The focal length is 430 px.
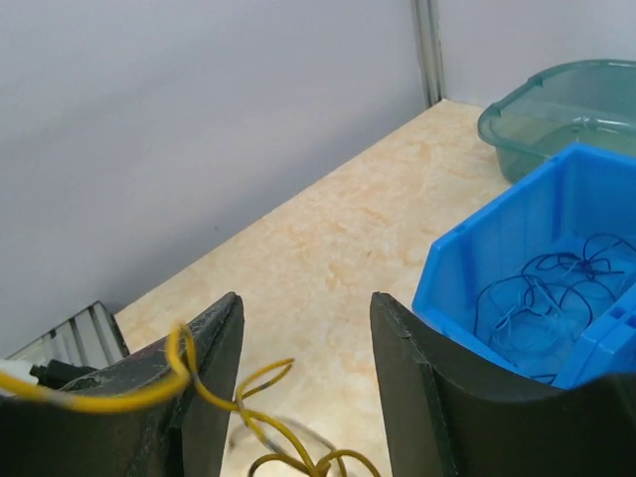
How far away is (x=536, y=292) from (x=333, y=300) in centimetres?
22.4

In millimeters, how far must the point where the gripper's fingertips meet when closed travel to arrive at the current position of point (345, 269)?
412

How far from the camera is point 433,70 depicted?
0.832 m

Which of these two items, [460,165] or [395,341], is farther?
[460,165]

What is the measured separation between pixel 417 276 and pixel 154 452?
0.471 m

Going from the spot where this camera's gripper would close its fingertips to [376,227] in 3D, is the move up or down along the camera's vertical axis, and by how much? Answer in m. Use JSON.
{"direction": "up", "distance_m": 0.038}

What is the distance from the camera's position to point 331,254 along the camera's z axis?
58.9 cm

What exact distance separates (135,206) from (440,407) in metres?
0.638

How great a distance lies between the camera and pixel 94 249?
0.625 meters

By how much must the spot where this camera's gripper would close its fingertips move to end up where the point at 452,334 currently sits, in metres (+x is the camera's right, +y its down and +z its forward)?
(0.122, 0.063, 0.228)

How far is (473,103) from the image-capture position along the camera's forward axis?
0.800 m

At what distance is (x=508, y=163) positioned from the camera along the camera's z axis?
57.5 centimetres

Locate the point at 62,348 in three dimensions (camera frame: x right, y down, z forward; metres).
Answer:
(-0.357, 0.153, 0.595)

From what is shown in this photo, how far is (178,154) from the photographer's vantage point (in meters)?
0.640

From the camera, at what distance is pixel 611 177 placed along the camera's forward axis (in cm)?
41.3

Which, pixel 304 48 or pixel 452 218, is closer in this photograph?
pixel 452 218

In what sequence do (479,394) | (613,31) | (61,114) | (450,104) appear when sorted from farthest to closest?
(450,104)
(613,31)
(61,114)
(479,394)

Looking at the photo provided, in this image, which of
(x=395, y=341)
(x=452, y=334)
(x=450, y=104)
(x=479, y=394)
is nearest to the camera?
(x=479, y=394)

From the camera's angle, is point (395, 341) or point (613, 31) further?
point (613, 31)

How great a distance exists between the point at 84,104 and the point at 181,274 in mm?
265

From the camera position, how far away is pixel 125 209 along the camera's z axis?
2.056 ft

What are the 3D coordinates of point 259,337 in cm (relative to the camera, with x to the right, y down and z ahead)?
(-6.9, 11.8, 51.4)

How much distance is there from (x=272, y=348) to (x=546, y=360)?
28.2 cm

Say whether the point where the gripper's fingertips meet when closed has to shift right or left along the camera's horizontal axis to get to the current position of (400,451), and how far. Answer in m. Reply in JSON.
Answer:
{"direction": "right", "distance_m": 0.023}

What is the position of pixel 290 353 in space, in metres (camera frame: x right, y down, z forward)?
(-0.030, 0.129, 0.482)

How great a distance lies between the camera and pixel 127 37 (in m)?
0.547

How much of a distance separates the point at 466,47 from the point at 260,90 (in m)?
0.384
